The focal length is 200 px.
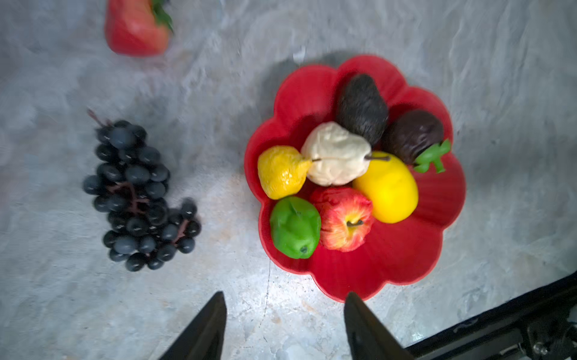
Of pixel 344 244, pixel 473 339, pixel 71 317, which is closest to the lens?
pixel 344 244

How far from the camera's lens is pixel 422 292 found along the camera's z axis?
27.9 cm

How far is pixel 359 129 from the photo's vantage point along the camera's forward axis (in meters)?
0.22

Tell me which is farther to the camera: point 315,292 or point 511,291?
point 511,291

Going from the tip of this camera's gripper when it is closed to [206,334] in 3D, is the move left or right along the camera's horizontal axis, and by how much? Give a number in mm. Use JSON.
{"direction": "left", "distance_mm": 27}

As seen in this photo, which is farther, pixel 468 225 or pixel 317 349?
pixel 468 225

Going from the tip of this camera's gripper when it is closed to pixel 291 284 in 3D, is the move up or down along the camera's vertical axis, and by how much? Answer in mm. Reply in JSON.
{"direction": "down", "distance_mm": 74}

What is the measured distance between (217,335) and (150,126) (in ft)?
0.84

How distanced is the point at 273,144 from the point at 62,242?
10.82 inches

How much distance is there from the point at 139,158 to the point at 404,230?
30.9cm

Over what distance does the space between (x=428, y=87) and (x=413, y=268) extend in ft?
0.76

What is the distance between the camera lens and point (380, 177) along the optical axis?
0.21 m

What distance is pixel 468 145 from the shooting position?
0.29 m

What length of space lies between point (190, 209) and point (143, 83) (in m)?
0.16

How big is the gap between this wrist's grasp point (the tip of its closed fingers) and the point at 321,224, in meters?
0.12

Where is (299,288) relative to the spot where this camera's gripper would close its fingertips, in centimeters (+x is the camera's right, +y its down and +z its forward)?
(2.0, 7.8, 17.0)

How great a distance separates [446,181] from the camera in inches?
9.67

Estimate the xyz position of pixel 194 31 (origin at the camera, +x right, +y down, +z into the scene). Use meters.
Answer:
(-0.117, -0.185, 0.260)

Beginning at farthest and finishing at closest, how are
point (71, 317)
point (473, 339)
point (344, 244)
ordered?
point (473, 339)
point (71, 317)
point (344, 244)

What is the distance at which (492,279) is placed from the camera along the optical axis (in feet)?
0.95

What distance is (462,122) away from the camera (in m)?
0.29

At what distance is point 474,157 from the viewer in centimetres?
29.0

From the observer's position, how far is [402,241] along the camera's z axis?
0.25 meters

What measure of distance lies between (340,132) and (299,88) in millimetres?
68

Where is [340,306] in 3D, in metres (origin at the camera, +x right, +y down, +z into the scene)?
(0.074, 0.153, 0.269)

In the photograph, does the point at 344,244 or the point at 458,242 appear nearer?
the point at 344,244

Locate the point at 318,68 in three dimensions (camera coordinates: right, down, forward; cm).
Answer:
(3.7, -11.7, 22.0)
